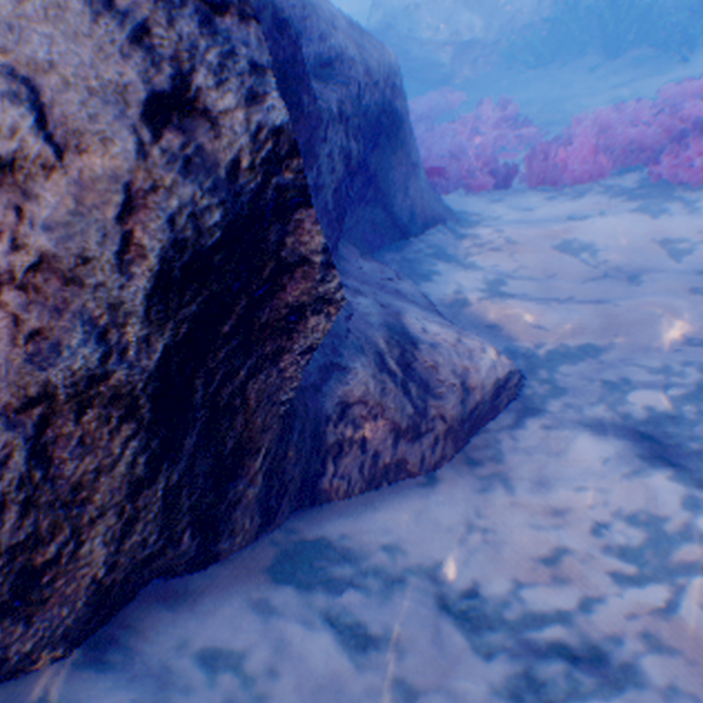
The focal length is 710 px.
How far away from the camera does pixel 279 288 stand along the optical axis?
295cm

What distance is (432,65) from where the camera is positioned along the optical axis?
16451mm

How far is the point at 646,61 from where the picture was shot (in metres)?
14.2

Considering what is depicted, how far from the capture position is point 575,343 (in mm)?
5810

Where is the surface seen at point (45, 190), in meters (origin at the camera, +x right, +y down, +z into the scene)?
(-0.95, -0.50, 2.19)

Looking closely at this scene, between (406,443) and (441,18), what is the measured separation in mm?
14441

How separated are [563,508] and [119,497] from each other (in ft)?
9.51

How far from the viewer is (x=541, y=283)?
651cm

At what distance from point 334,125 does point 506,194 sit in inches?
175

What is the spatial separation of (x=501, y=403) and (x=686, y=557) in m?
1.53

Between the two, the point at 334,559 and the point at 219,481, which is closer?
the point at 219,481

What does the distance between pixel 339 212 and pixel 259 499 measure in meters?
2.53

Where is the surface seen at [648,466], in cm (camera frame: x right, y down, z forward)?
(194, 75, 472)

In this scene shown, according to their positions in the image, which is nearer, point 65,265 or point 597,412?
point 65,265

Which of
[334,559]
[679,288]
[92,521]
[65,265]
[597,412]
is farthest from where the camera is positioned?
[679,288]

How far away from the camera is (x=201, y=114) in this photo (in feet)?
7.91

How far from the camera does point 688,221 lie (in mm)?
7113

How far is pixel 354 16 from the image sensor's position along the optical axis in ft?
64.6

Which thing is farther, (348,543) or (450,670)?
(348,543)

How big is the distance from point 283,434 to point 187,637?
1012 mm

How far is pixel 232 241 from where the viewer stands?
2.59 meters

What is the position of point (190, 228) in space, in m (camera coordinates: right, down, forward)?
(-0.57, -0.43, 2.46)

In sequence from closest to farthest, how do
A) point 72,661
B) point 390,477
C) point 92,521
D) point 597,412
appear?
point 92,521 → point 72,661 → point 390,477 → point 597,412
